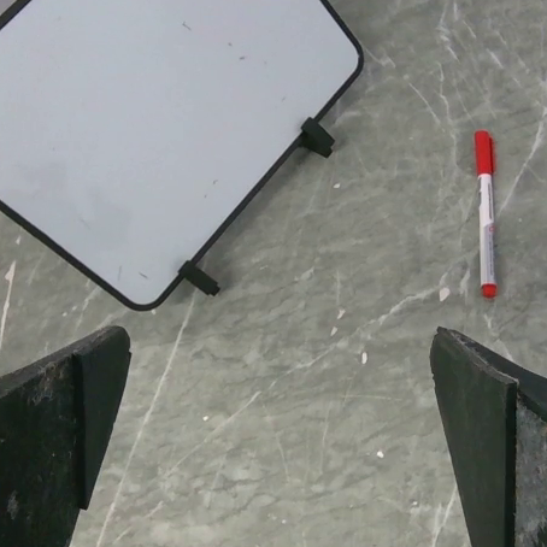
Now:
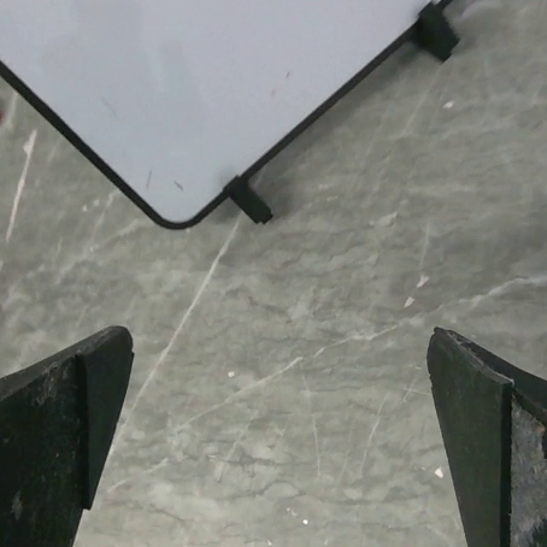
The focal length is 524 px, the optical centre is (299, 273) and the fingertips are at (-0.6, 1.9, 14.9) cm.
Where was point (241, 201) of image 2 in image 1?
[194, 279]
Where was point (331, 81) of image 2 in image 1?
[248, 181]
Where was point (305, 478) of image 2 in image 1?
[278, 486]
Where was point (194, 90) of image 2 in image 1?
[147, 203]
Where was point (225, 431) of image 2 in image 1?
[208, 465]
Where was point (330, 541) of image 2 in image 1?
[307, 532]
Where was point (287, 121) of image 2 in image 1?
[220, 215]
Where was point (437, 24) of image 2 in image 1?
[318, 132]
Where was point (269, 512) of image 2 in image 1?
[253, 522]
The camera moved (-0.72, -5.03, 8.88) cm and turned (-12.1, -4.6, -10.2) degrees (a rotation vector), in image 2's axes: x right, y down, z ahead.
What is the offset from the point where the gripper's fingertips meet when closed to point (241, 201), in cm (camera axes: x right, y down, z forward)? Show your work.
In image 1: (194, 279)
Lens distortion: small
Without the rotation = (194, 279) rotated by (12.1, 4.6, 10.2) degrees = (246, 153)
Shift in y = 153 - 201 = -48 px
Pixels from centre = 153 - 273 = -120 px
Depth = (focal length * move down - pixels from centre * move ahead) / shift = (524 * (-5.03) - (-120) * 8.88) / (-48) = (-2635.72 - (-1065.6)) / (-48) = -1570.12 / (-48) = 32.7 cm
Right of the camera = (x - centre x) * depth / focal length = (241 - 299) * 32.7 / 524 = -3.6 cm
Down from the camera = (y - centre y) * depth / focal length = (201 - 273) * 32.7 / 524 = -4.5 cm
Offset = (right, down, depth) - fingertips = (-3.6, -4.5, 32.7) - (-0.6, 1.9, 14.9) = (-3.0, -6.4, 17.8) cm
Between the fingers? no
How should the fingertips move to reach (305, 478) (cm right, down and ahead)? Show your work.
In image 1: (278, 486)
Lens distortion: small
Without the rotation = (278, 486) rotated by (12.1, 4.6, 10.2) degrees = (294, 363)
Shift in y = 363 - 478 = -115 px
Pixels from centre = 363 - 273 = 90 px
Depth = (focal length * move down - pixels from centre * move ahead) / shift = (524 * (-5.03) - 90 * 8.88) / (-115) = (-2635.72 - 799.2) / (-115) = -3434.92 / (-115) = 29.9 cm
Right of the camera = (x - centre x) * depth / focal length = (305 - 299) * 29.9 / 524 = 0.3 cm
Down from the camera = (y - centre y) * depth / focal length = (478 - 273) * 29.9 / 524 = 11.7 cm
Offset = (right, down, depth) - fingertips = (0.3, 11.7, 29.9) - (-0.6, 1.9, 14.9) = (0.9, 9.8, 15.0) cm
Between the fingers? no
